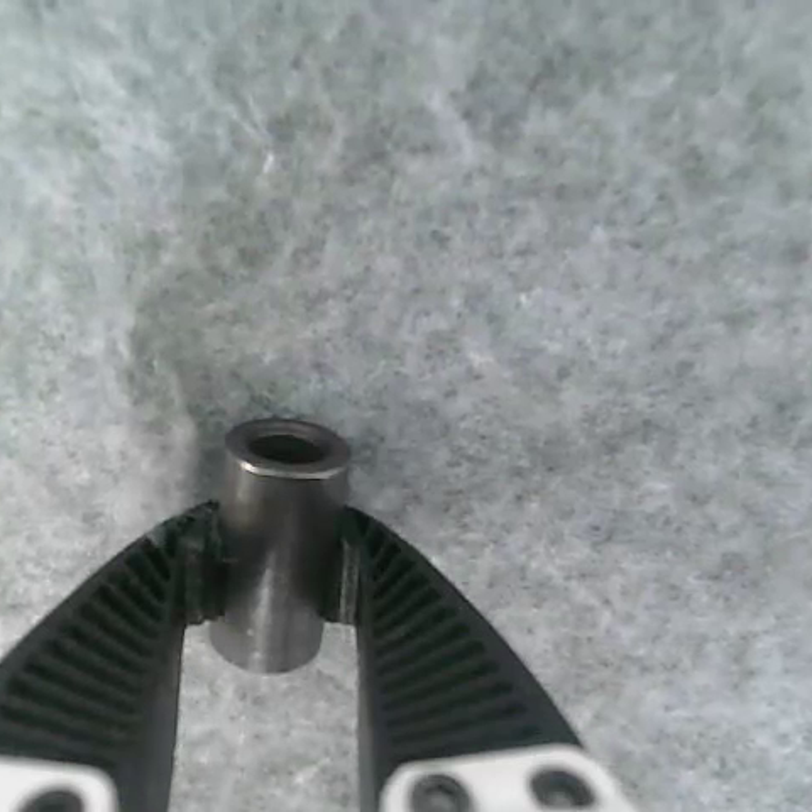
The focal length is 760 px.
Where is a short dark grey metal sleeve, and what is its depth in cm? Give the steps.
Pixel: (290, 570)
Endpoints: (265, 672), (291, 419)
Span in the image = sqrt((291 - 265)**2 + (672 - 419)**2) = 254 px
Physical span ~ 3.9 cm
Depth = focal length * physical span / span in the image = 760 * 3.9 / 254 = 11.7 cm
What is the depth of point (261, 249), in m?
0.115
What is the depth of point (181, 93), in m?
0.108
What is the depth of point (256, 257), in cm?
11.5
